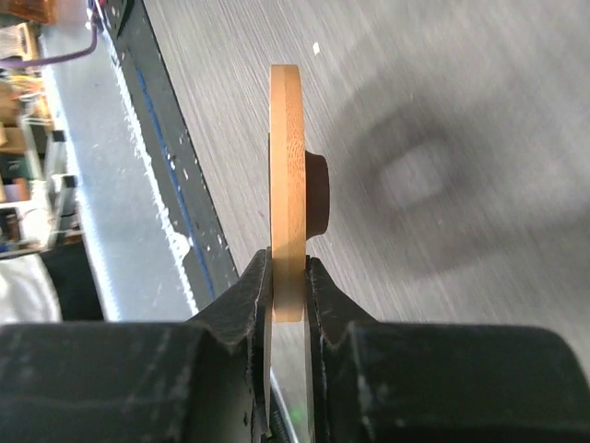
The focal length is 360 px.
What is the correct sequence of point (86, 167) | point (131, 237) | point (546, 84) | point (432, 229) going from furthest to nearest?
1. point (86, 167)
2. point (131, 237)
3. point (432, 229)
4. point (546, 84)

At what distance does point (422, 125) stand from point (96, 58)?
1.890ft

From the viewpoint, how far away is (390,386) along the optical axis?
0.032 m

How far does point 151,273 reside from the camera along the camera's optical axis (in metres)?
0.533

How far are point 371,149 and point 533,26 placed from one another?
0.097 metres

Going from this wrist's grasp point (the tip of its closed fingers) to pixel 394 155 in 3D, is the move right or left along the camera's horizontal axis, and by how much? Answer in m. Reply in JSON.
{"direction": "right", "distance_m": 0.060}

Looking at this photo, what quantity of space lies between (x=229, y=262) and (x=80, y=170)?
55.9cm

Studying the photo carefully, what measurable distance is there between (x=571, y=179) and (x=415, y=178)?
72mm

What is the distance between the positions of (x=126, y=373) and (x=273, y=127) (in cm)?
10.3

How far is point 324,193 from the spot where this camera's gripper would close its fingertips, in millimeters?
33

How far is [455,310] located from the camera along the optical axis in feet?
0.651

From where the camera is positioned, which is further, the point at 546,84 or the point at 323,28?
the point at 323,28

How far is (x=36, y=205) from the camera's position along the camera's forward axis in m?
0.999

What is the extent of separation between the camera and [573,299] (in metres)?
0.158

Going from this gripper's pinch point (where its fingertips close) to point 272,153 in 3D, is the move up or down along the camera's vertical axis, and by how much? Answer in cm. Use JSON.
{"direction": "up", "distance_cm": 4.0}

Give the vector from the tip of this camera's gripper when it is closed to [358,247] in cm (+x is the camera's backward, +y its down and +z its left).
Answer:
(-9.3, 0.0, -4.4)

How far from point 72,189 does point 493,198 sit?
2.826ft

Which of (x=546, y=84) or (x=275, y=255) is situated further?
(x=546, y=84)

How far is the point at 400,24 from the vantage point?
19.5cm

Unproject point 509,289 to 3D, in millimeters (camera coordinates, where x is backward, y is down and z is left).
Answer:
(-176, 33, -105)

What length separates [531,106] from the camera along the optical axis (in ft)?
0.517

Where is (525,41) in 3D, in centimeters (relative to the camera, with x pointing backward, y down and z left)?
(-15.5, -7.8, -9.9)

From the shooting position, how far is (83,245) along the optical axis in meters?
0.969

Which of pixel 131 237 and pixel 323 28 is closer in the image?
pixel 323 28

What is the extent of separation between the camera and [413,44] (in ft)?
0.629

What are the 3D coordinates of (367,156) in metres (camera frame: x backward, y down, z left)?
(-0.225, -0.040, -0.044)

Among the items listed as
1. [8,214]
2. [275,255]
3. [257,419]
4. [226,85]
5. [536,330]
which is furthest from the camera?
[8,214]
